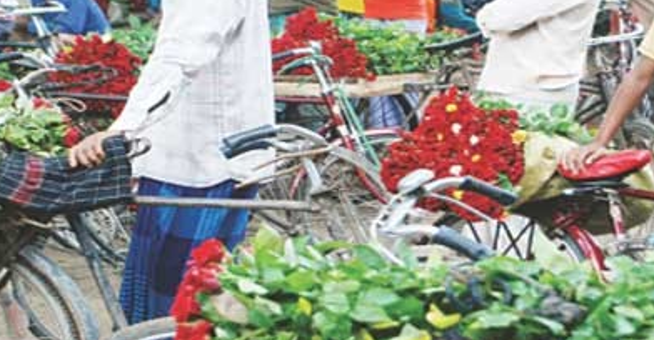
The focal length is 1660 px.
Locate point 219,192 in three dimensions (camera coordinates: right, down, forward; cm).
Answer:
(-38, 8, 591)

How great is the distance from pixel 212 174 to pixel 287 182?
7.64ft

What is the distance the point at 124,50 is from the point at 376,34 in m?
1.68

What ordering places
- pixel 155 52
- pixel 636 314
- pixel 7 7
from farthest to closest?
pixel 7 7
pixel 155 52
pixel 636 314

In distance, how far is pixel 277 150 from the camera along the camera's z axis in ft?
20.5

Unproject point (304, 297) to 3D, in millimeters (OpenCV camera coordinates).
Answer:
(-51, 291, 3783)

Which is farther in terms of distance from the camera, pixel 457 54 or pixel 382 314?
pixel 457 54

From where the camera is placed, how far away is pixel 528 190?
591 cm

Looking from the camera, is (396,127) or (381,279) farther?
(396,127)

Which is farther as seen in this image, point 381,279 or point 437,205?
point 437,205

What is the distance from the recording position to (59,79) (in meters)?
8.16

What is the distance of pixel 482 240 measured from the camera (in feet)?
22.2

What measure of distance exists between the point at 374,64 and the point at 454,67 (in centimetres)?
96

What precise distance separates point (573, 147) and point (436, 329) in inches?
98.1

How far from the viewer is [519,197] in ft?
19.2

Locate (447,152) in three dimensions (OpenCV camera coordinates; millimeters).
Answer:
(465, -67, 6372)

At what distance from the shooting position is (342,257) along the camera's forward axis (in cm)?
443

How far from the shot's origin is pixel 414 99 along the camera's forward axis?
9687 mm

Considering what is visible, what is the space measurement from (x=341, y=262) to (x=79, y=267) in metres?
2.55

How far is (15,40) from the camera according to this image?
29.7 ft

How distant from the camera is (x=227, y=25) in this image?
18.4ft

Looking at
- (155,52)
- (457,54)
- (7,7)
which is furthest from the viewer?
(457,54)

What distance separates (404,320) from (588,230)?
240 cm
